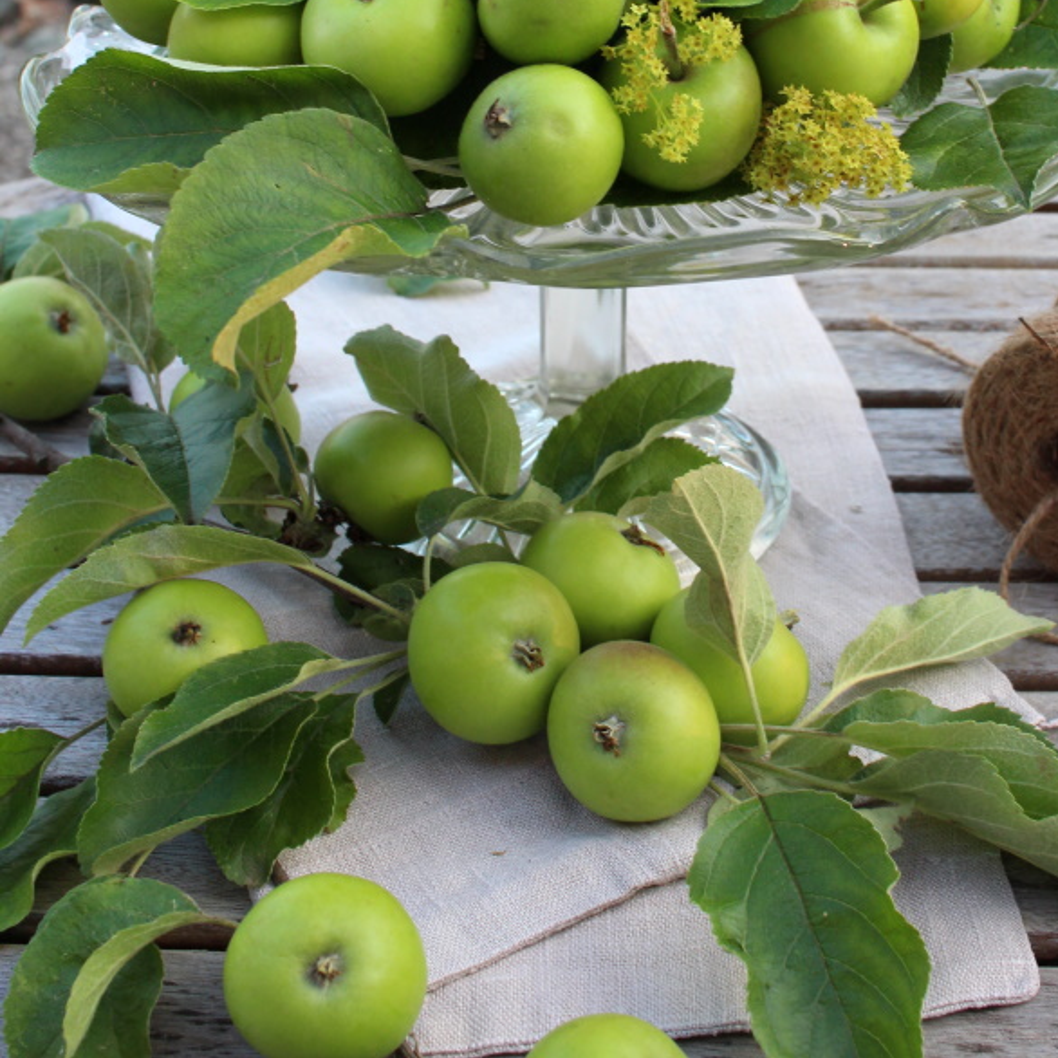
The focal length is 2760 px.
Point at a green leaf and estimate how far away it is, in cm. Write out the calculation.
Pixel: (172, 114)
Opposite edges: (40, 138), (358, 83)
Size in the image = √((358 - 40)² + (138 - 83)²) = 323 px
Physical size ≈ 8.3 cm
Distance = focal length × physical size / size in the image = 2760 × 8.3 / 323 = 70.9 cm
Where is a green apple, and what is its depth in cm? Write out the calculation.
Pixel: (325, 975)
Opposite edges: (250, 1042), (403, 907)
Size in the image = √((403 - 250)² + (1042 - 907)²) = 204 px
Physical size ≈ 4.7 cm
Distance = focal length × physical size / size in the image = 2760 × 4.7 / 204 = 63.6 cm
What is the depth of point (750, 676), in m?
0.706
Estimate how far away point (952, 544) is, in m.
0.860
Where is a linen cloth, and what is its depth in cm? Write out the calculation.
Pixel: (510, 809)
Opposite edges: (620, 1008), (638, 291)
Size in the image = √((638 - 620)² + (1008 - 291)²) = 717 px
Physical size ≈ 18.5 cm
Distance = focal length × physical size / size in the image = 2760 × 18.5 / 717 = 71.2 cm
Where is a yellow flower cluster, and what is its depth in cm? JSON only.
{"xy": [668, 62], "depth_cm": 71.7}
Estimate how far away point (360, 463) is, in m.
0.784
